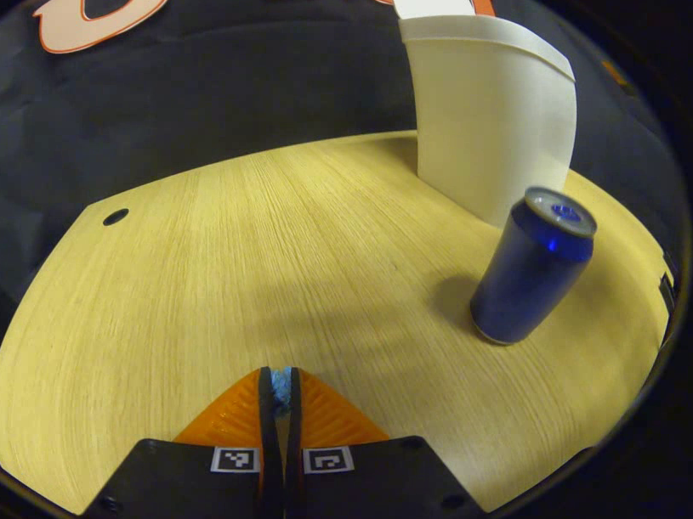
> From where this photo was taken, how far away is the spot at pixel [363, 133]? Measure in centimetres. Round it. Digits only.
54
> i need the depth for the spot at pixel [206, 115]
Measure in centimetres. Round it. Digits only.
37
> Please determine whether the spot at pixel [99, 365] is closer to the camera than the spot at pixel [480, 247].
Yes
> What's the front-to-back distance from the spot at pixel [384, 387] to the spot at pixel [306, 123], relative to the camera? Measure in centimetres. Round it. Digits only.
33
